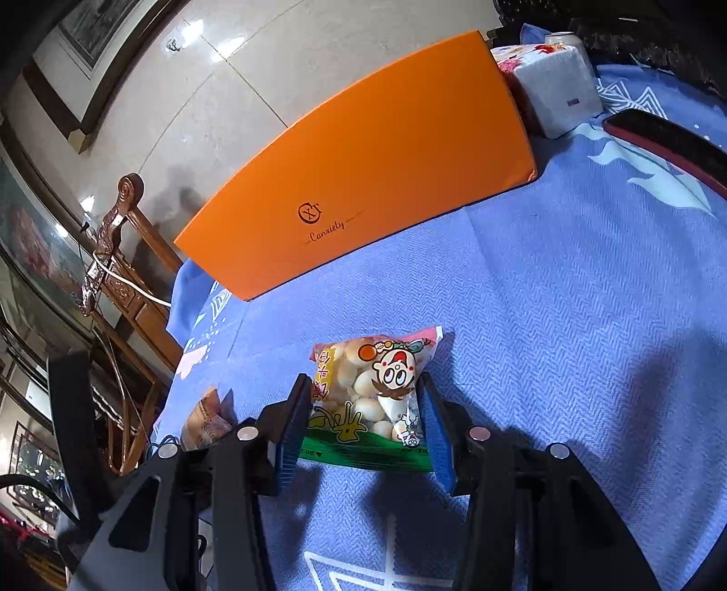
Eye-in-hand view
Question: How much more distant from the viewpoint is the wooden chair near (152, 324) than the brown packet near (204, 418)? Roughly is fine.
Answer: approximately 43 cm

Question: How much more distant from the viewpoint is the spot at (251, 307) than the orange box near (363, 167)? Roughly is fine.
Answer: approximately 13 cm

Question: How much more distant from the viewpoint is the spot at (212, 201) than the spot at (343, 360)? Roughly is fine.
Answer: approximately 8 cm

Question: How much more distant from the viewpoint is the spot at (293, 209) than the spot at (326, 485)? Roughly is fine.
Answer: approximately 9 cm

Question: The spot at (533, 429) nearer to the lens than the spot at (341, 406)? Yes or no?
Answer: yes

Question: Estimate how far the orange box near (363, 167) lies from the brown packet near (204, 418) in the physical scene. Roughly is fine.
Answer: approximately 21 cm

